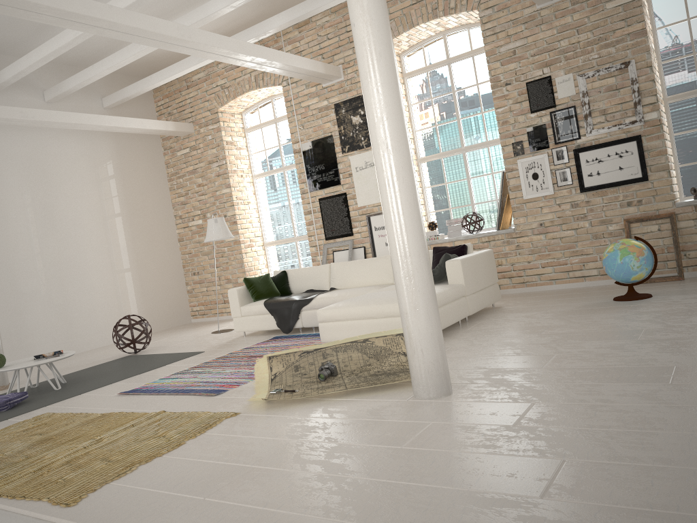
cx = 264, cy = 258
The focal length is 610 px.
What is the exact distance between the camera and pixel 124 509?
281cm

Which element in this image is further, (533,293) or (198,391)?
(533,293)

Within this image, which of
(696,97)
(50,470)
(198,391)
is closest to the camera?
(50,470)

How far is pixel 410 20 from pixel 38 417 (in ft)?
22.7

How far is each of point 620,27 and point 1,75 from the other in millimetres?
8001

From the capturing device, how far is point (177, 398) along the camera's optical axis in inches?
198

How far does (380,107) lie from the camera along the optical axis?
372 cm

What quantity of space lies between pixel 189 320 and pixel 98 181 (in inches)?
124

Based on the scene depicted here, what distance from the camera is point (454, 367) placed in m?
4.47

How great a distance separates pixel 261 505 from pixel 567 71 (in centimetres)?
684

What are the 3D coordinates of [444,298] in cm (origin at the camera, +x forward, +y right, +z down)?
(579, 172, 38)

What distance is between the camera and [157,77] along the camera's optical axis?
9.83 meters

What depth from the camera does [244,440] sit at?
3.56 metres

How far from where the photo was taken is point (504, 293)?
8.05 meters

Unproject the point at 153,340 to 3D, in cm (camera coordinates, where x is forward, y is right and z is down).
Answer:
(966, -177, 131)

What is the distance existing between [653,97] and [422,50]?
330cm

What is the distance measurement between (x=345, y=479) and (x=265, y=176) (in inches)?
346

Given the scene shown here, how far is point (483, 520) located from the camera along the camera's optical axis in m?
2.13

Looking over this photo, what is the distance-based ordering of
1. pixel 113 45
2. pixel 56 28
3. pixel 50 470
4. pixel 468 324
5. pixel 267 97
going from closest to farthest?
1. pixel 50 470
2. pixel 468 324
3. pixel 56 28
4. pixel 113 45
5. pixel 267 97

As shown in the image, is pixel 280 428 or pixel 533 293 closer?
pixel 280 428

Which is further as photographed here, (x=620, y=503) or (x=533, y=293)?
(x=533, y=293)

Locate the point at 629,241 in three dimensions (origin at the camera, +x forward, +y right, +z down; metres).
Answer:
(5.97, 3.59, -0.17)

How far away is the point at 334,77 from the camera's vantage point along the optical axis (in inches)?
359
